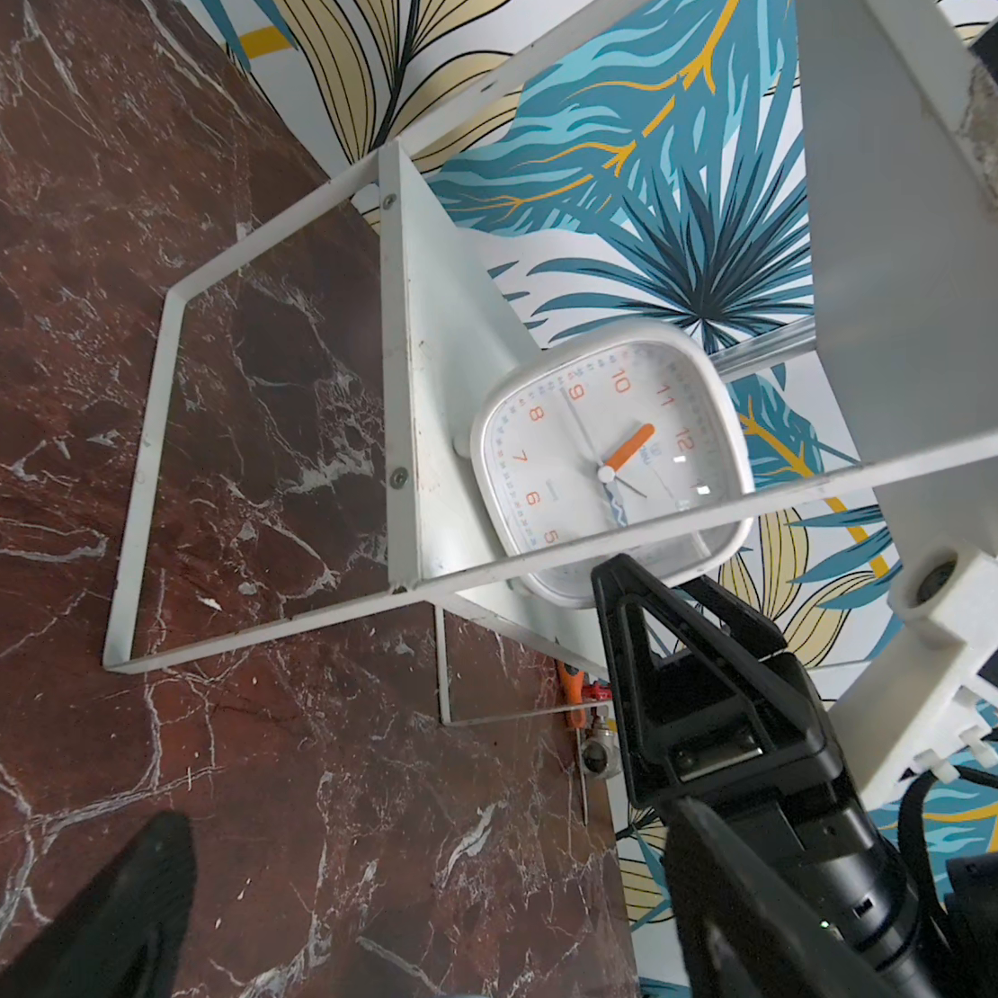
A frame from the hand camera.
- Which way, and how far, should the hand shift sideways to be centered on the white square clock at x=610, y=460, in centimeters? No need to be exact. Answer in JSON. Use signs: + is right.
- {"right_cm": 7}
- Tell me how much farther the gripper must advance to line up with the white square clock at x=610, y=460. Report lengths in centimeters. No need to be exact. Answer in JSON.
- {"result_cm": 15}
